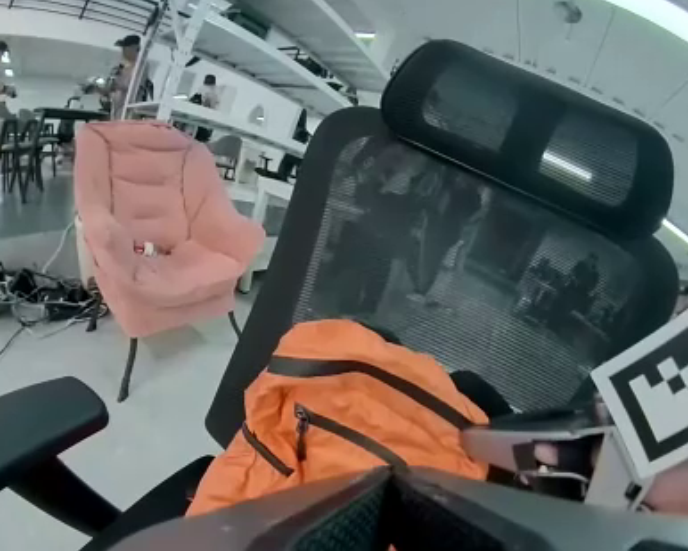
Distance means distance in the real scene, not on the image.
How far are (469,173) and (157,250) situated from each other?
3.961ft

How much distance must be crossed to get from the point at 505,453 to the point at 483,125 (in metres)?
0.344

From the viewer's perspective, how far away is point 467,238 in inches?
11.96

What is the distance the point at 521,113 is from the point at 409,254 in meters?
0.222

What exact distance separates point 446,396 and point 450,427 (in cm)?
2.8

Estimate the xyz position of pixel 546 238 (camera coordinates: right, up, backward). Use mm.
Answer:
(239, 55, -276)

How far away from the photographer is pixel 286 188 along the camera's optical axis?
62.07 inches

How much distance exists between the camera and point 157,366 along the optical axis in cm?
100.8

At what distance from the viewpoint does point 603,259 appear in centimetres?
24.5

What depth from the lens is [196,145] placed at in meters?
1.238

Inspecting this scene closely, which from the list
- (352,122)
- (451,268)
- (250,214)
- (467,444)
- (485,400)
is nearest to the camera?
(467,444)

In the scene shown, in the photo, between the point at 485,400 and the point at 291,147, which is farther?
the point at 291,147

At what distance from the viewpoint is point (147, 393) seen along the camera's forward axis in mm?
871

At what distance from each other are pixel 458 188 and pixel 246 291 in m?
1.739

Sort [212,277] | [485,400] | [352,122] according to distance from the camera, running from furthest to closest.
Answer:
[212,277] → [352,122] → [485,400]

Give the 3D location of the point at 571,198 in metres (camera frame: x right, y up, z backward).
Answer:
(0.263, 0.105, -0.258)

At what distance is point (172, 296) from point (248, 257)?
0.352 metres

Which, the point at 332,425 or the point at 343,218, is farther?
the point at 343,218

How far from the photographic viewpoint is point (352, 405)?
0.717 feet

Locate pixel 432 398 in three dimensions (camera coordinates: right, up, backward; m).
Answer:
(0.075, -0.105, -0.206)

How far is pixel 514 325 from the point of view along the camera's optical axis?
27.1cm

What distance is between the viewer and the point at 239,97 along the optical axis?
15.273 feet

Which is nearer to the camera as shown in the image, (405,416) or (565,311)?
(405,416)
